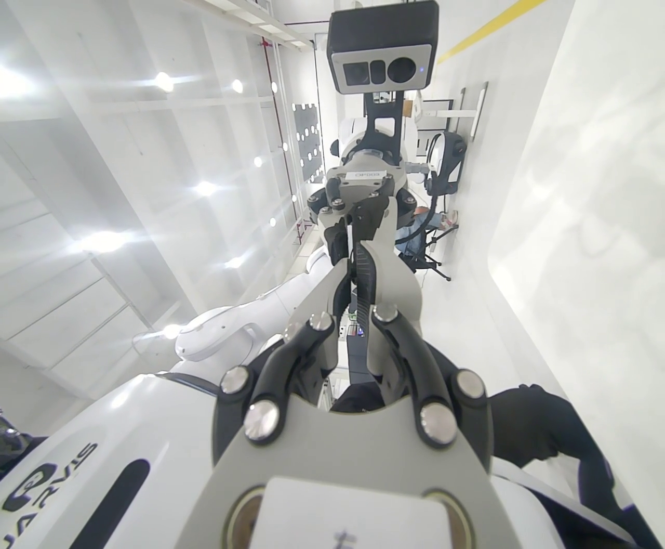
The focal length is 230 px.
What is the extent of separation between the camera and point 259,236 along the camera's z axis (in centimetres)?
577.6

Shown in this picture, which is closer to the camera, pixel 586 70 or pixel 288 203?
pixel 586 70

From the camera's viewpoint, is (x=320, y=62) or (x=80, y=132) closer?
(x=80, y=132)

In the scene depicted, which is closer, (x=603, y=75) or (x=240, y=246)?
(x=603, y=75)

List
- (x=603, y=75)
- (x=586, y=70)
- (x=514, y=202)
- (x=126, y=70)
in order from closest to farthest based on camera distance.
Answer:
(x=603, y=75), (x=586, y=70), (x=514, y=202), (x=126, y=70)

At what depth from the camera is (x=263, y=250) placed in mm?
5866

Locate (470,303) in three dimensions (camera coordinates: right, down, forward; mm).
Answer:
(1200, 478, 2347)

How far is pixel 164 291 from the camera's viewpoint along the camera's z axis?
3926 mm

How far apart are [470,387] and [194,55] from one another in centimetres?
598.5

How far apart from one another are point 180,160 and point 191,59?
1799 mm

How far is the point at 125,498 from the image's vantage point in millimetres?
223

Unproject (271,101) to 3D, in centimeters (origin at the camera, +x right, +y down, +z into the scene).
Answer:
(-208.9, -399.2, 593.7)

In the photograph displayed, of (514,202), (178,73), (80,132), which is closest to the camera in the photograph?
(514,202)

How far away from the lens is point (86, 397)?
294.2 cm

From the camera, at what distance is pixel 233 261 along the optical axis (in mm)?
4937

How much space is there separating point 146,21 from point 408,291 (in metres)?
5.58

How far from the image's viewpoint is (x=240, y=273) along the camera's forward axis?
5134 mm

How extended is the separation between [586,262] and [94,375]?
481.8cm

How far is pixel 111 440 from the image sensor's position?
0.25 meters

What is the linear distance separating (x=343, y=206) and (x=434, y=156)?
2982 millimetres

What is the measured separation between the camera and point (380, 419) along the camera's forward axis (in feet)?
0.20

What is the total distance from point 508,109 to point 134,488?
2526mm

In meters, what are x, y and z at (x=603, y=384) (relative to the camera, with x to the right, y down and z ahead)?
(0.255, 0.129, 0.234)
